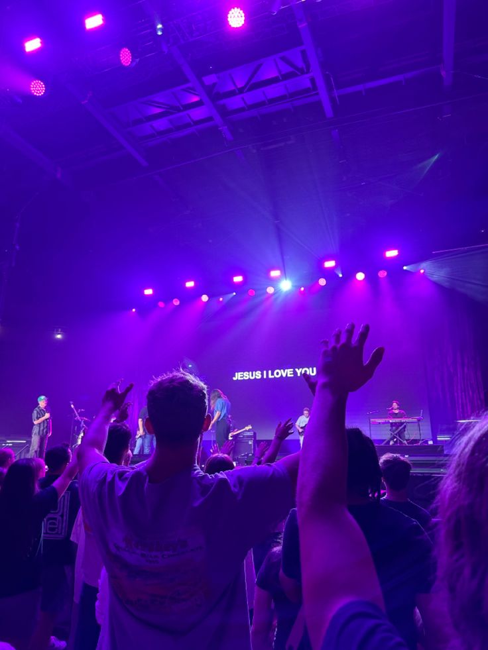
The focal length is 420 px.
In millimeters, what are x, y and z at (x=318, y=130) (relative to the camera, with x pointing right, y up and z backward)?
(1363, 3551, -7754)

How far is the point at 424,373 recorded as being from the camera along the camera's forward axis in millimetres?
11984

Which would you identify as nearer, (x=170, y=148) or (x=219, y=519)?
(x=219, y=519)

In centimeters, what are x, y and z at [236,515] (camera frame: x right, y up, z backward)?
(-2, -59, -131)

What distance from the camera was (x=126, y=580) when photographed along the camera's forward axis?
1.33m

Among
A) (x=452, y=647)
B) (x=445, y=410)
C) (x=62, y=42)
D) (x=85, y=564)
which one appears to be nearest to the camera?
(x=452, y=647)

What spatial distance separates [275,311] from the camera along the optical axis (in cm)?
1400

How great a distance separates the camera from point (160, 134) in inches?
327

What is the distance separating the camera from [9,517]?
8.45ft

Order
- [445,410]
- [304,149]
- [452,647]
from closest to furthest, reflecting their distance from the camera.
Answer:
1. [452,647]
2. [304,149]
3. [445,410]

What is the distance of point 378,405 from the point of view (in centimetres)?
1236

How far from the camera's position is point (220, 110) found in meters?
7.65

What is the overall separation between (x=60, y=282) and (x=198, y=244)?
4.08m

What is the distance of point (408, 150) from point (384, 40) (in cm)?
250

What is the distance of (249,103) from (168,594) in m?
7.89

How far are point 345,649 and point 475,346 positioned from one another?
12506mm

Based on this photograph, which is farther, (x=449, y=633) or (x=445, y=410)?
(x=445, y=410)

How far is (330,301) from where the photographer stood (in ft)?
43.9

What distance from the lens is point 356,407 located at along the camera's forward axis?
1249 centimetres

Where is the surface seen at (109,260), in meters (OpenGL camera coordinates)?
(-3.79, 1.83, -11.97)

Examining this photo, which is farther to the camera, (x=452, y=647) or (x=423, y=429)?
(x=423, y=429)

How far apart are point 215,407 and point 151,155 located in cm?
595

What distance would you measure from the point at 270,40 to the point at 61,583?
713cm
